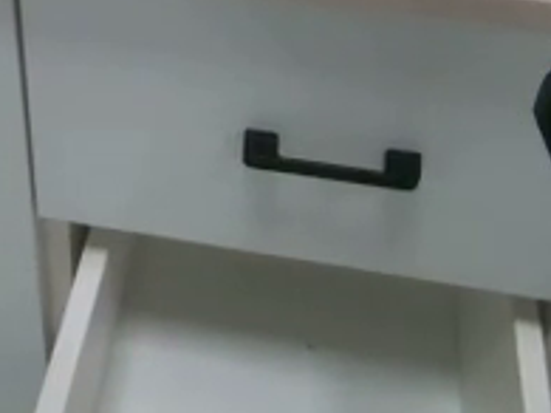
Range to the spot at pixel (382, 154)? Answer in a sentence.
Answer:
The distance from the camera to the spot at pixel (382, 154) is 55.9cm.
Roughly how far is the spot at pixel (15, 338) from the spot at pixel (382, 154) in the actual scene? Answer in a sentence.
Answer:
Going straight from the spot at pixel (15, 338) to the spot at pixel (382, 154) covers 34.7cm.
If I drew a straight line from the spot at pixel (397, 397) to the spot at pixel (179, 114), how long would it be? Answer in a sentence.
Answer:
A straight line from the spot at pixel (397, 397) to the spot at pixel (179, 114) would be 34.4cm long.
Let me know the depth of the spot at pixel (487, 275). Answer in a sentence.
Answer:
The depth at the spot at pixel (487, 275) is 63.2cm.
